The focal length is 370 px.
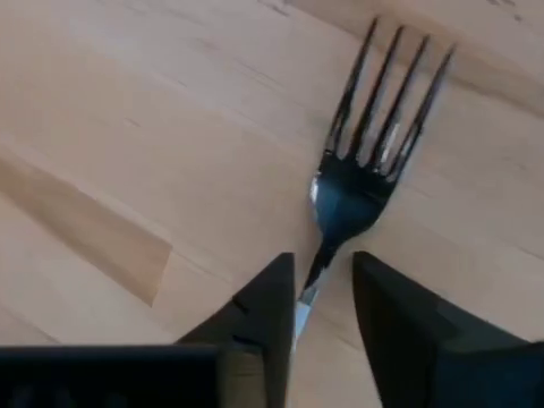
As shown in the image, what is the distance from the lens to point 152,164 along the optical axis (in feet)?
0.379

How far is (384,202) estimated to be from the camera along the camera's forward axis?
0.094 m

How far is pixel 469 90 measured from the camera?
7.8cm

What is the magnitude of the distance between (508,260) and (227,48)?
0.089 metres

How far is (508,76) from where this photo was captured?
7.5 cm

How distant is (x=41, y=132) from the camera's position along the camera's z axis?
126 mm

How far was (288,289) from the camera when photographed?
79 mm

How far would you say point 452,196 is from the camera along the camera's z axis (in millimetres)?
88

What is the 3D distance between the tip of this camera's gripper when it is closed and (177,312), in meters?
0.061

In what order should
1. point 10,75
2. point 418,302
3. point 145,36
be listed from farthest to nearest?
point 10,75
point 145,36
point 418,302

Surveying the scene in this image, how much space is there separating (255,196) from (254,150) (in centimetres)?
1.4

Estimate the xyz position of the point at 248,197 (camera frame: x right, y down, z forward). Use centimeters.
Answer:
(-0.7, -0.2, 10.8)

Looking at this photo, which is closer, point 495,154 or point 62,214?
point 495,154

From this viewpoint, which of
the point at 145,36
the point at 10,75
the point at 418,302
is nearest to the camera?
the point at 418,302

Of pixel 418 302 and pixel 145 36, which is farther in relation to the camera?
pixel 145 36

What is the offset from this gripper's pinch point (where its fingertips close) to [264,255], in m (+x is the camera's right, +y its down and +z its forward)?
(-0.019, -0.003, 0.005)

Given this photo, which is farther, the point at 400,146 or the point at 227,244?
the point at 227,244

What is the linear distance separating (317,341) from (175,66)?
93mm

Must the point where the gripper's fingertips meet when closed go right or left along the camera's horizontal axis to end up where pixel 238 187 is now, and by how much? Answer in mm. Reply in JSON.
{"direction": "left", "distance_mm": 27}

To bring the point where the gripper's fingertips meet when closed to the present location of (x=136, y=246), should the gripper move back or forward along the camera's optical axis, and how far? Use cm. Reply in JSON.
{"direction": "forward", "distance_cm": 2.2}

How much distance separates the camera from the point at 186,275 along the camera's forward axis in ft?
0.418

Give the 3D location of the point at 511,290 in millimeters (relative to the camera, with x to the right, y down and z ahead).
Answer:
(62, 22, 90)

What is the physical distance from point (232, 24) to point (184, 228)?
62 mm

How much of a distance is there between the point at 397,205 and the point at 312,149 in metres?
0.026

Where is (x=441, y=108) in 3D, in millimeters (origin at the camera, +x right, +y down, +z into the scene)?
(39, -22, 82)

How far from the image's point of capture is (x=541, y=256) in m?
0.085
